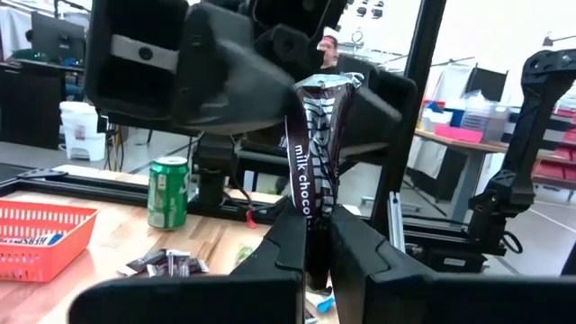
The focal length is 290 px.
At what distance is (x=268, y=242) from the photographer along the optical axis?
2.90 inches

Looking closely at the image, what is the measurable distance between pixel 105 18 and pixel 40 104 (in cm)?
424.0

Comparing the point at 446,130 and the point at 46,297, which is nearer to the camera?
the point at 46,297

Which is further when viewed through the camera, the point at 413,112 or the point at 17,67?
the point at 17,67

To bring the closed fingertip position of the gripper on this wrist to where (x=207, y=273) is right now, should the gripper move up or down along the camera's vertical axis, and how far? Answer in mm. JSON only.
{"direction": "down", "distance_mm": 138}

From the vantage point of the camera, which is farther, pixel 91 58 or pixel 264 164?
pixel 264 164

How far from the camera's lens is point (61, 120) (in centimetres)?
334.4

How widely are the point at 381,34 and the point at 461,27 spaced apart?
33.36 inches

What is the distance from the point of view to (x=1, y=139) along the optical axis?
3327 millimetres

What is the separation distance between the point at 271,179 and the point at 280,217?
0.836m

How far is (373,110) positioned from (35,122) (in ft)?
14.390

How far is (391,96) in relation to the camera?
0.195m

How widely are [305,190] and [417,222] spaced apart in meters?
0.667

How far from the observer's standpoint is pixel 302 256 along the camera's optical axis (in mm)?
66

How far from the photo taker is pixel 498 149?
70.83 inches

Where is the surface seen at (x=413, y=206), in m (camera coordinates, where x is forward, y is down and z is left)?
(3.385, 0.489, -1.432)

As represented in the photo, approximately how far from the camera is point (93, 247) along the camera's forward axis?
16.86 inches

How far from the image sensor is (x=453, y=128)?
200.8 centimetres

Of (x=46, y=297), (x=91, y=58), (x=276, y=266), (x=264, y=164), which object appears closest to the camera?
(x=276, y=266)

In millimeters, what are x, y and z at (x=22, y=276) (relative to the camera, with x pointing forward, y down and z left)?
(335, 130, 311)

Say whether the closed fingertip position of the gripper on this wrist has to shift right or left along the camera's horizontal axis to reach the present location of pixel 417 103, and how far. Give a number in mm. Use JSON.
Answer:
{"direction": "right", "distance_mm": 227}

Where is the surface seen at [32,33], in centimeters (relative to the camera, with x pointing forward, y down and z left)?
(322.7, -146.1, 287.8)

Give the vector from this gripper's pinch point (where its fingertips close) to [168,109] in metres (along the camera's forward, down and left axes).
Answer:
(0.034, -0.046, 0.070)

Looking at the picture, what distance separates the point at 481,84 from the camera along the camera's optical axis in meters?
2.801

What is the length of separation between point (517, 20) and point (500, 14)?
18.8 centimetres

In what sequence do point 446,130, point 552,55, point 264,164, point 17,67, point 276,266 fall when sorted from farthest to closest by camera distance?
point 17,67 → point 446,130 → point 264,164 → point 552,55 → point 276,266

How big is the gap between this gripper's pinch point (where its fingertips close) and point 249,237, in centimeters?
44.5
